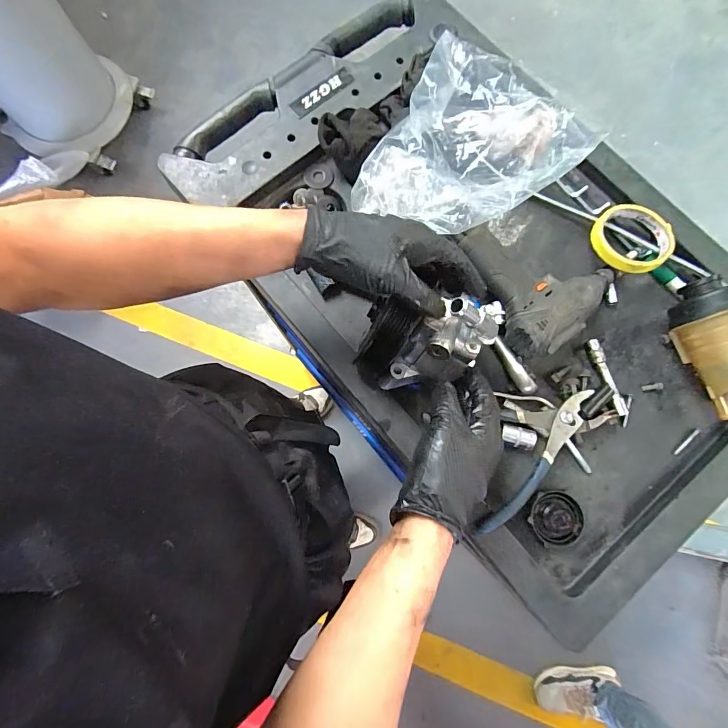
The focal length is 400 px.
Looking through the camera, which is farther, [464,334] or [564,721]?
[564,721]

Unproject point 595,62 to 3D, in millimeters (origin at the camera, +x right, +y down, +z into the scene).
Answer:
(970, -1261, 1676)

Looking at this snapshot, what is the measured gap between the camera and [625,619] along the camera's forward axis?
48.32 inches

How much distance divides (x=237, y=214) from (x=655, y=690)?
1.734m

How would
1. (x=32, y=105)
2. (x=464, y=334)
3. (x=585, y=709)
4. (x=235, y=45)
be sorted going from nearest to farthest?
(x=464, y=334) < (x=585, y=709) < (x=32, y=105) < (x=235, y=45)

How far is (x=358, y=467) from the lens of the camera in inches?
49.55

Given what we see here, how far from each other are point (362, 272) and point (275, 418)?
0.198 m

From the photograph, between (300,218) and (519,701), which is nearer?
(300,218)

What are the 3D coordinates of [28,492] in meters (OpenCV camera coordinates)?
(-0.144, 0.055, 0.172)

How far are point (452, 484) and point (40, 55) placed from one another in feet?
6.524

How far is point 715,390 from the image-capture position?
43.4cm

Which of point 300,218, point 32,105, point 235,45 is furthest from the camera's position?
point 235,45

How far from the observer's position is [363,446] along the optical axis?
126.8 centimetres

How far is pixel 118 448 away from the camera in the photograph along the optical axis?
0.221 metres

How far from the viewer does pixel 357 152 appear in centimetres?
50.5

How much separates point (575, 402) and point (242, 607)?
388 mm

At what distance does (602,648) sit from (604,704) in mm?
207

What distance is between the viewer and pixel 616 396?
45.9cm

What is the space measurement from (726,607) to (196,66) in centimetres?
278.8

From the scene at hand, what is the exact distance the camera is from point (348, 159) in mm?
508

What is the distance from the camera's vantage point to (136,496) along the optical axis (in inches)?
8.54

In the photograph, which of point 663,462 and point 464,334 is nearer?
point 464,334

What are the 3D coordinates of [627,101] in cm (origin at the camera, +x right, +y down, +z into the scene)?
(107.7, -107.2, 163.7)
